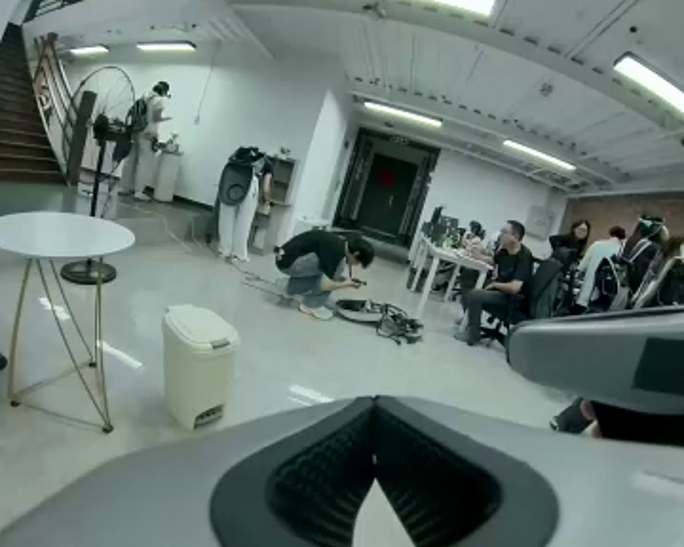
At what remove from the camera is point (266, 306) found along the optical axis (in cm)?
224.1

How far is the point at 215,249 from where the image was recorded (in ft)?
10.719

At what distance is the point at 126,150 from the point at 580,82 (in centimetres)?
510.1

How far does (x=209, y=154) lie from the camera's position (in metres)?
3.860

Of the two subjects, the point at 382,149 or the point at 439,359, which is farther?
the point at 382,149

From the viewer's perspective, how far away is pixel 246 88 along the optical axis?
3592 millimetres

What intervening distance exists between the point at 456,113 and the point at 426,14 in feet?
7.159

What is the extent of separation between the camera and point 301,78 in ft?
11.350

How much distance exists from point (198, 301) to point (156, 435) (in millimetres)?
1222

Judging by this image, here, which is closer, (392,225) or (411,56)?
(411,56)

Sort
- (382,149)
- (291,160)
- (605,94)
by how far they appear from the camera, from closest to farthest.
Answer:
1. (605,94)
2. (291,160)
3. (382,149)

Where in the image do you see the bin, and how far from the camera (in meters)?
[196,367], 0.910 meters

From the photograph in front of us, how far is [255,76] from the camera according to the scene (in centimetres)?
353.8

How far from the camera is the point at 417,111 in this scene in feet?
12.819

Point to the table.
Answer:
[59, 238]

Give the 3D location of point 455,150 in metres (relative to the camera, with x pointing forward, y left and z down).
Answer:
(4.578, -1.977, -2.188)

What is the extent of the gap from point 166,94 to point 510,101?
4.629m

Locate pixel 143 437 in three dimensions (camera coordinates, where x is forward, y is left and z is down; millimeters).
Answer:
(874, 728, 593)

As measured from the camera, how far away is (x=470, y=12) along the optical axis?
1.784 meters
